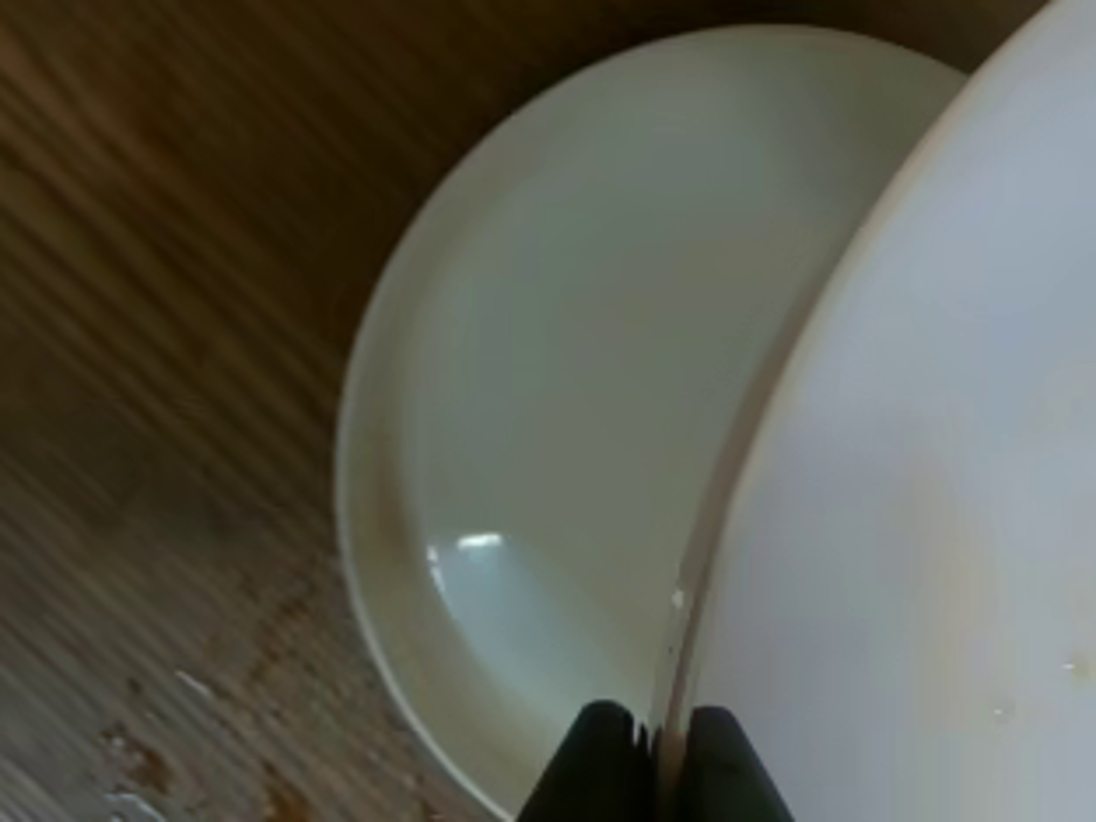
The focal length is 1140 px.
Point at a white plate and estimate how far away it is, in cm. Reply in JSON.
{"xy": [618, 253], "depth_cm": 25.3}
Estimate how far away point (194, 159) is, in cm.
23.6
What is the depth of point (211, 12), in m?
0.23
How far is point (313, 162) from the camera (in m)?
0.24
